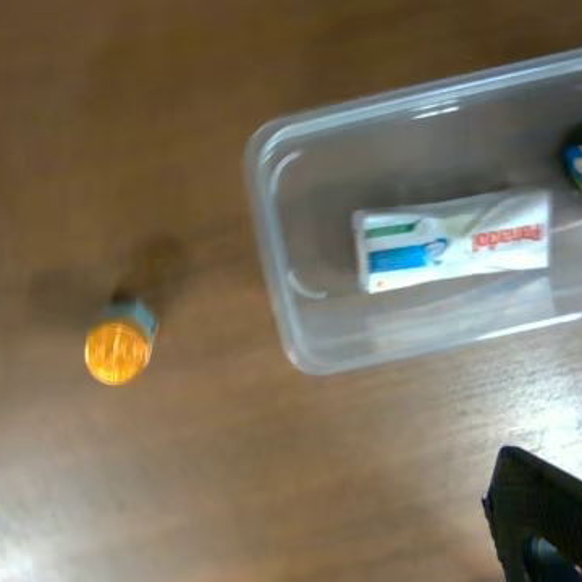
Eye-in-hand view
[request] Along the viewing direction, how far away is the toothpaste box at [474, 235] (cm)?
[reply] 32.6
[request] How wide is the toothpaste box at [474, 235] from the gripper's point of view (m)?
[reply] 0.049
